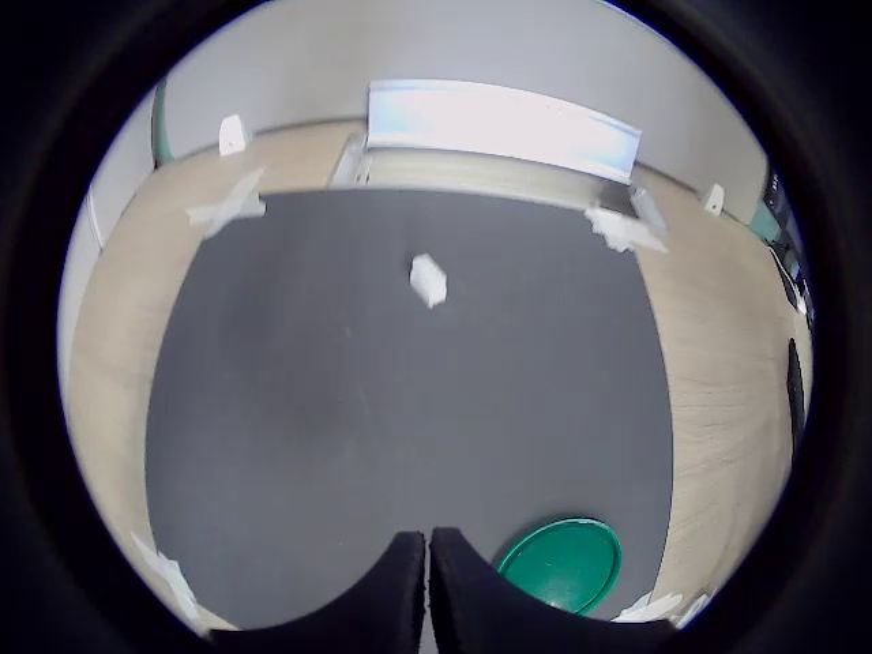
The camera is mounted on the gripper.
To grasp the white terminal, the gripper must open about 1.3 in.
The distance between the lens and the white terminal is 9.4 in.
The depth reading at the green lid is 6.9 in.
